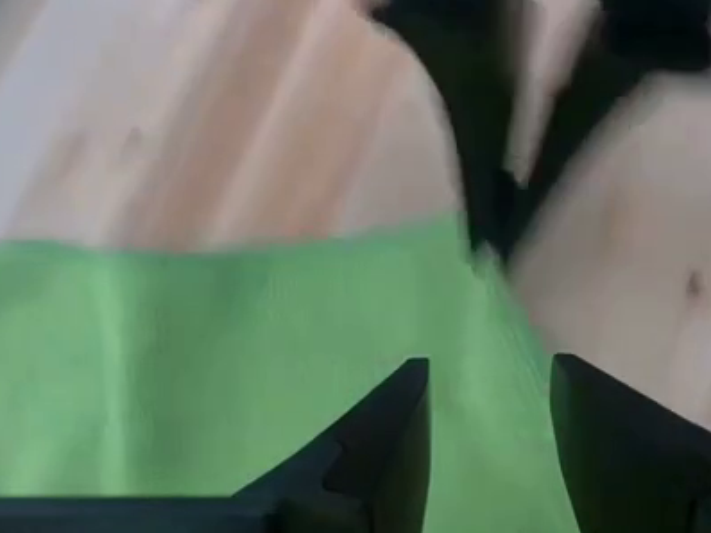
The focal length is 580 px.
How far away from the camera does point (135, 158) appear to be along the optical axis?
24.9 cm

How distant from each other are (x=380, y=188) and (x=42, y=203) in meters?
0.141

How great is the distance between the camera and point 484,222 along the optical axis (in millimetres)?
162

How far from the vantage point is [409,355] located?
19.5 cm

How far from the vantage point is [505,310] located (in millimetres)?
191

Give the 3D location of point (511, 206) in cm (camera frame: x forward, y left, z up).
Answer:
(15.6, -4.3, 1.7)

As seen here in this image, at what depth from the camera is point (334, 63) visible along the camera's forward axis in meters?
0.238

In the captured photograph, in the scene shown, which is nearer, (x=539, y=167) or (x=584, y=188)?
(x=539, y=167)

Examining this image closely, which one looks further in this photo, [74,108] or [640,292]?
[74,108]

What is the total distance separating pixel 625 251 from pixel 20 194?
0.240 m

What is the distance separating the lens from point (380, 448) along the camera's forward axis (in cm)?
6.9

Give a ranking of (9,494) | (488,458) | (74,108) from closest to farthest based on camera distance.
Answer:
(488,458), (9,494), (74,108)

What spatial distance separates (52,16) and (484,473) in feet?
0.891

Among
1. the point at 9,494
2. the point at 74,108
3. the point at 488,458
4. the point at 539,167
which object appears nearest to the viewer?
the point at 539,167

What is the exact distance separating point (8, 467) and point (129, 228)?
0.095 meters

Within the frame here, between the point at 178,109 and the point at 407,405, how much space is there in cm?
20.4

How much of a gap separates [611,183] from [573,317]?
5.0 centimetres

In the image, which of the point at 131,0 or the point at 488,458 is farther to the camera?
the point at 131,0

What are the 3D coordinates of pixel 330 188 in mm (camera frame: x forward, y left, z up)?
(222, 8, 29)

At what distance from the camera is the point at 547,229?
195 mm

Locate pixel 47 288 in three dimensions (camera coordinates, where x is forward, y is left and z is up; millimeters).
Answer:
(240, 117, -9)

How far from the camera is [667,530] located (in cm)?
5.8

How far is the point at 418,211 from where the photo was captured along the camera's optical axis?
0.210 meters
